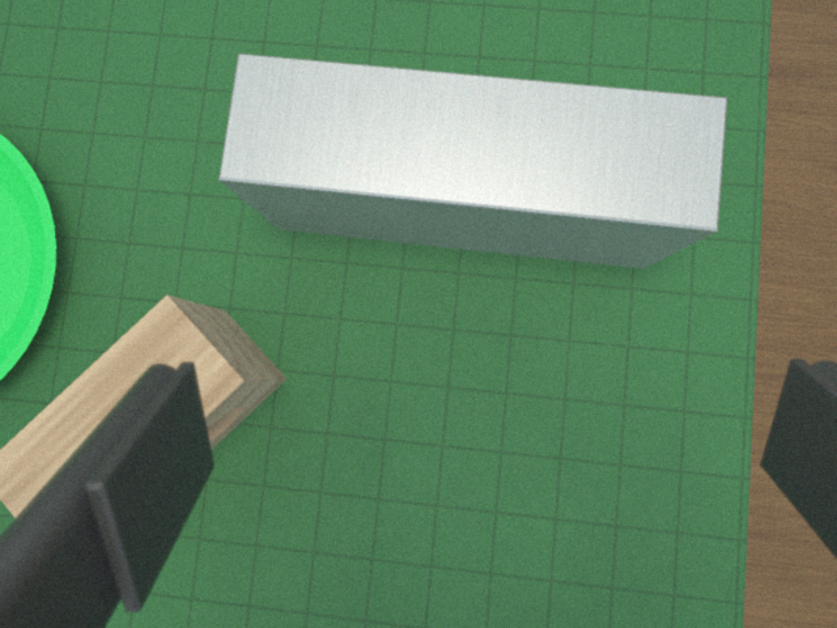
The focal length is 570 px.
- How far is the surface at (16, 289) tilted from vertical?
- Approximately 90°
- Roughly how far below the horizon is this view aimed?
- Approximately 84°
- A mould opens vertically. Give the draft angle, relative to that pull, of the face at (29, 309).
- Approximately 55°
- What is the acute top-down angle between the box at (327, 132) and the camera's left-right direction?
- Approximately 7°
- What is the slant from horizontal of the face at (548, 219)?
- Approximately 89°
